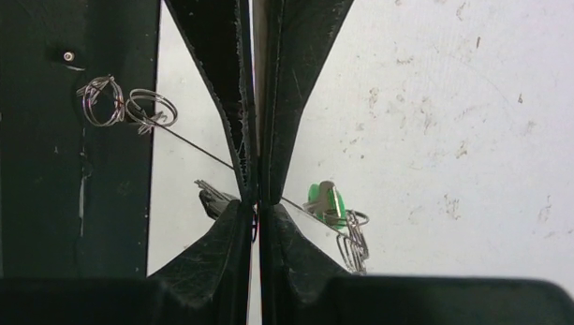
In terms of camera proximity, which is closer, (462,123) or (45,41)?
(45,41)

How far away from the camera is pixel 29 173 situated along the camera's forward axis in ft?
1.181

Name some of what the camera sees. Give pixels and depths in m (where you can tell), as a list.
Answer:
- thin straight wire (192,144)
- keyring (119,105)
- black plate (46,197): 0.368 m

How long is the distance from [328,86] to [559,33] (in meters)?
0.298

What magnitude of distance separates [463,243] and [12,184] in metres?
0.504

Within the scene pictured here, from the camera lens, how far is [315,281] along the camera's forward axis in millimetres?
76

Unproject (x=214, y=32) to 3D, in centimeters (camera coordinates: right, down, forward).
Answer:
(-1.6, -2.8, 8.6)

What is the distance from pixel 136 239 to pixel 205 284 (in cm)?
36.0

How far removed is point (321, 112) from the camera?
0.431 metres

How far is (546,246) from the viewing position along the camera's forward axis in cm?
56.0

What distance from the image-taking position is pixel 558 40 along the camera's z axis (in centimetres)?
49.7

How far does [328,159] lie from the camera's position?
44.4 cm

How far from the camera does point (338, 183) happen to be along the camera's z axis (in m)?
0.453

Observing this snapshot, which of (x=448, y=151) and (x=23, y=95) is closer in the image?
(x=23, y=95)

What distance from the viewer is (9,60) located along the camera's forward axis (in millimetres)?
337

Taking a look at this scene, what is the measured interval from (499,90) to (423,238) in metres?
0.195

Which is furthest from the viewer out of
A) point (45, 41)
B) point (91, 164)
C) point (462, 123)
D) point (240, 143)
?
point (462, 123)

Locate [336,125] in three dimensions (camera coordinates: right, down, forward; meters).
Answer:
(0.052, -0.039, 0.439)
